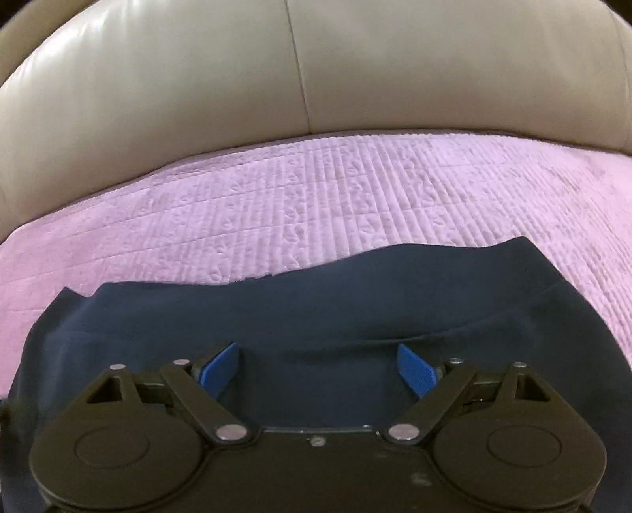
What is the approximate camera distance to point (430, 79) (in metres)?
0.294

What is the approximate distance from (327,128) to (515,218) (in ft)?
0.835

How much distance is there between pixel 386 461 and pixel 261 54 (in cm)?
38.4

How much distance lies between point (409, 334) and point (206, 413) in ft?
0.333

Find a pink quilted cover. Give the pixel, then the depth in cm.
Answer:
[355,189], 25.8 cm

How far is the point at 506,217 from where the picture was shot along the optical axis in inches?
8.33

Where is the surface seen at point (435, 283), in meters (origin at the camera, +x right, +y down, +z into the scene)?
(0.063, 0.006, 0.153)

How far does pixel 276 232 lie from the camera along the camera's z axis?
231 millimetres

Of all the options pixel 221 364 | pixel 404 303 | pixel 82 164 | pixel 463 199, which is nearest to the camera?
pixel 221 364

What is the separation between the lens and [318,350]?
0.133 meters

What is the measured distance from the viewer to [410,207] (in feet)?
0.760

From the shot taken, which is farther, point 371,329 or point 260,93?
point 260,93

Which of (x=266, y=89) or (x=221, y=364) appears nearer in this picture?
(x=221, y=364)

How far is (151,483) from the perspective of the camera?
0.116ft

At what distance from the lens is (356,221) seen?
0.227m

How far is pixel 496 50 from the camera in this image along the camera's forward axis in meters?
0.245

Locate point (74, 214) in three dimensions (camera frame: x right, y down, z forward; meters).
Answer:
(-0.417, -0.100, 0.358)

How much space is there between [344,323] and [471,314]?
0.067 m
